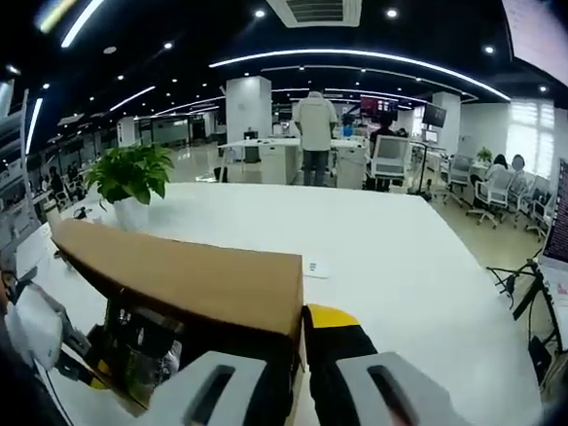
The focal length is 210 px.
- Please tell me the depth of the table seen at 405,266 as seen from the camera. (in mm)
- Roughly 419 mm.
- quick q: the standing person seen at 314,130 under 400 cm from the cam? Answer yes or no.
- Yes.
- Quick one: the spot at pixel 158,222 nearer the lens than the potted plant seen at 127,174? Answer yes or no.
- No.
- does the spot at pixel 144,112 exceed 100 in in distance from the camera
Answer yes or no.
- Yes.
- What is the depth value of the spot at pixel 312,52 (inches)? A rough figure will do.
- Roughly 116 in.
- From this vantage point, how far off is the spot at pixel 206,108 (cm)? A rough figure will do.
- Roughly 543 cm.
